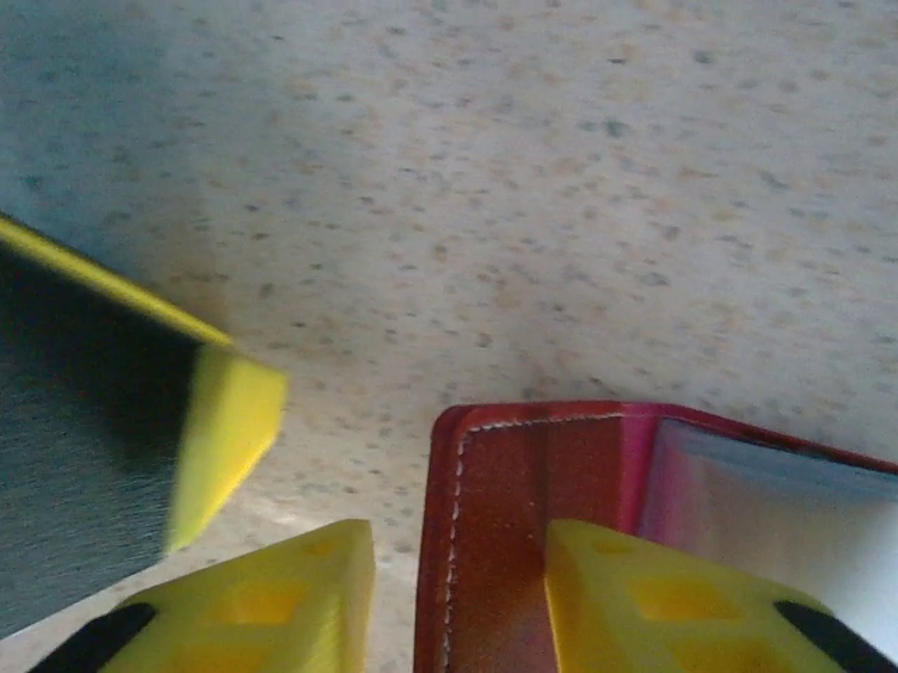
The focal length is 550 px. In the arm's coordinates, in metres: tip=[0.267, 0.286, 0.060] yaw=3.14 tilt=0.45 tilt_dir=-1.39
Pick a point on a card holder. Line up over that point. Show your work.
Card holder: pixel (519, 491)
Where the gripper would land: (459, 546)
Error right in the picture ≈ 0.011 m
Error up in the picture ≈ 0.006 m
Picture right, in the arm's axes = (cos(yaw), sin(yaw)) = (cos(3.14), sin(3.14)) = (-1.000, 0.002)
Picture up, in the arm's axes = (-sin(yaw), cos(yaw)) = (-0.002, -1.000)
Move = error right × picture right + error up × picture up = 0.011 × (-1.000, 0.002) + 0.006 × (-0.002, -1.000) = (-0.011, -0.006) m
New position = tip + move = (0.267, 0.286) + (-0.011, -0.006) = (0.256, 0.280) m
Distance to move = √((-0.011)² + (-0.006)²) = 0.013 m
Lined up to begin with (within 0.02 m)? 0.013 < 0.02, so yes
